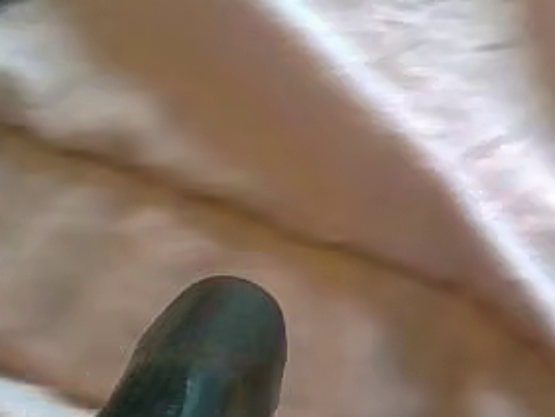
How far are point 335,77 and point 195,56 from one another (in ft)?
0.113

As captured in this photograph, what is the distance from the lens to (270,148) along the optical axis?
191 millimetres

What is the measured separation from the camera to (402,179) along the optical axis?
181 mm

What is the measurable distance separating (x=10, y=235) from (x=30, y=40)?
0.158ft

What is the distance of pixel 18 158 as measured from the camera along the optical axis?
20.0 centimetres

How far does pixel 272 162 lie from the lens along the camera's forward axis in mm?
191

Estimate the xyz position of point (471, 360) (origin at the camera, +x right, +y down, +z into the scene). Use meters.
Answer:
(0.043, 0.035, 0.175)

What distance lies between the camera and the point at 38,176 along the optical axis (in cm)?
19.9

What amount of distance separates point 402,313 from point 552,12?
0.092m

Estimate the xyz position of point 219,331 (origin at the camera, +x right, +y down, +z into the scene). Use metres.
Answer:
(-0.006, 0.013, 0.085)

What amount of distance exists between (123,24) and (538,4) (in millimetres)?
106

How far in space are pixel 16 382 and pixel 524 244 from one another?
11.9 cm

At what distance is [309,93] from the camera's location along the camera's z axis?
7.49 inches

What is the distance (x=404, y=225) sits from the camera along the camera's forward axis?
18.1 cm

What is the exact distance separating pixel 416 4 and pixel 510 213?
0.064 meters

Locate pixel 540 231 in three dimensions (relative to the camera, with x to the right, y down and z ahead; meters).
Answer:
(0.061, 0.005, 0.180)

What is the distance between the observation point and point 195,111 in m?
0.197

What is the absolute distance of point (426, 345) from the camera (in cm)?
17.7
